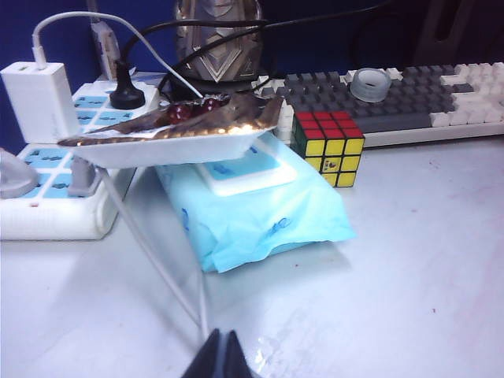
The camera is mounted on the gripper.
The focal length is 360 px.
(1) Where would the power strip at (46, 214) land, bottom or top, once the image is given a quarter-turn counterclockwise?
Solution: Bottom.
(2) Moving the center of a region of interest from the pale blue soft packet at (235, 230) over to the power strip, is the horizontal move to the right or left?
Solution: Left.
